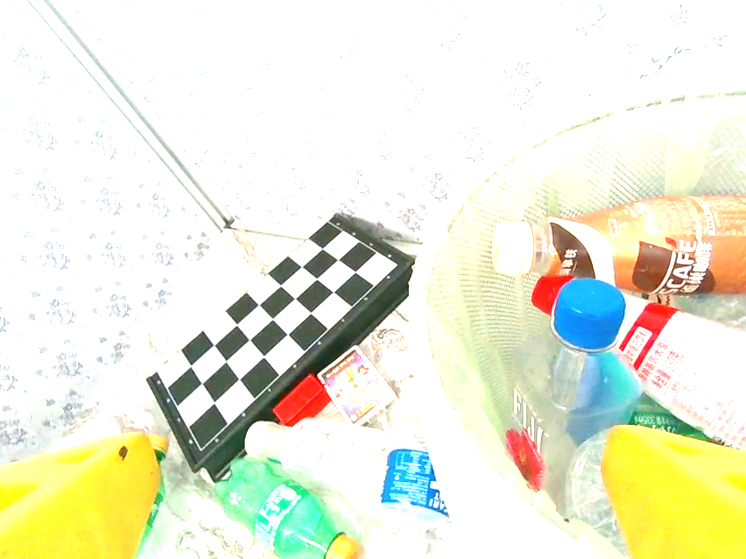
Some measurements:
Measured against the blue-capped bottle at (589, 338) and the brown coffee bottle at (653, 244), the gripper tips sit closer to the blue-capped bottle.
